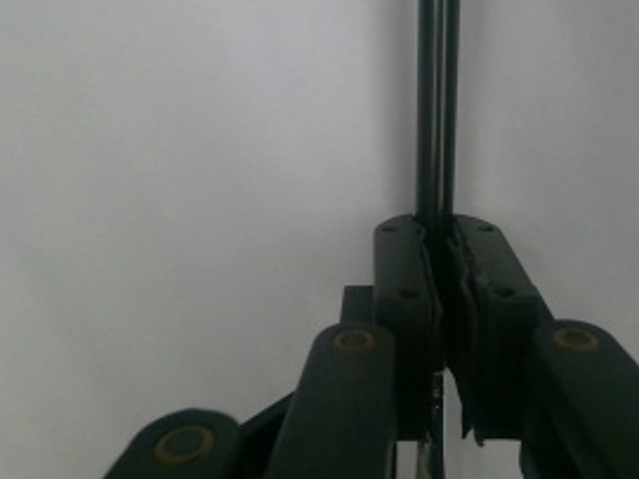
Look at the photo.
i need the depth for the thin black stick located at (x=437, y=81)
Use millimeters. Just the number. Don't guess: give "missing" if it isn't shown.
88
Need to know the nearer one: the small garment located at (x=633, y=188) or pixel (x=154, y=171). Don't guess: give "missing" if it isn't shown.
missing
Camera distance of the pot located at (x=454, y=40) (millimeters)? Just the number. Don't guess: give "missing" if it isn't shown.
missing
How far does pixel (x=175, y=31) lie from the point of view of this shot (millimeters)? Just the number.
111
